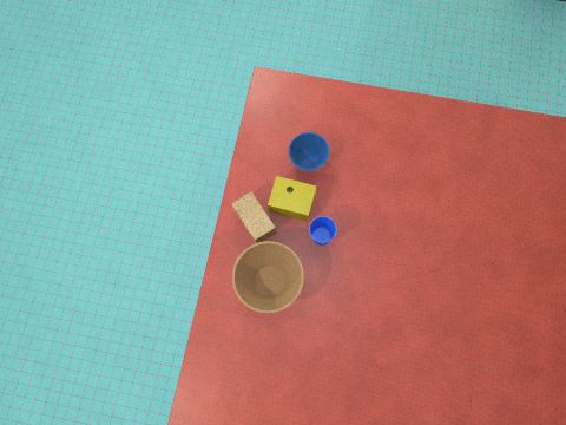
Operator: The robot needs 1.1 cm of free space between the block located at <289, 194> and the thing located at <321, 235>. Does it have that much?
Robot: yes
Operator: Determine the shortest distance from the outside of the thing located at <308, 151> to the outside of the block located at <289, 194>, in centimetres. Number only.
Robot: 3.1
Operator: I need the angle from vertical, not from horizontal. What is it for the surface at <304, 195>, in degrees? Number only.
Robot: 90
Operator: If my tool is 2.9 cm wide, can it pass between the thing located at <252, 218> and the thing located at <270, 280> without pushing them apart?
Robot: no
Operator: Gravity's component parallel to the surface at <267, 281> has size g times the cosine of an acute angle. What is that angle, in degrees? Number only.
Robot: 90
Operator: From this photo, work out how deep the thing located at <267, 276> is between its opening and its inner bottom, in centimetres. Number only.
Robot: 7.0
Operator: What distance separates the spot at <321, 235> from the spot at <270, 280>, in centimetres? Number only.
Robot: 14.9
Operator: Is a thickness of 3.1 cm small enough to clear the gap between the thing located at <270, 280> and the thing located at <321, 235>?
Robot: yes
